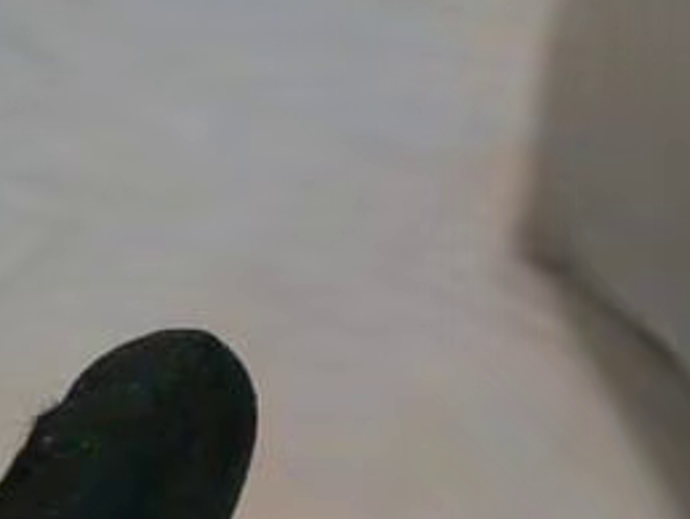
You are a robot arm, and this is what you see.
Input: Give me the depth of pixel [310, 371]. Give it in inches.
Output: I'd say 14.9 inches.
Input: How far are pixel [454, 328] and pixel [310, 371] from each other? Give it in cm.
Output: It's about 5.1 centimetres.
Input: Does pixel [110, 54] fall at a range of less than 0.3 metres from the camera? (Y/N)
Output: N
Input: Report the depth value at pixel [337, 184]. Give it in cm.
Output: That's 45.4 centimetres.
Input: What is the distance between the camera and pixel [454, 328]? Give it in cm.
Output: Estimated at 38.0 centimetres.
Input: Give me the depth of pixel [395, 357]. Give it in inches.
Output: Roughly 14.8 inches.
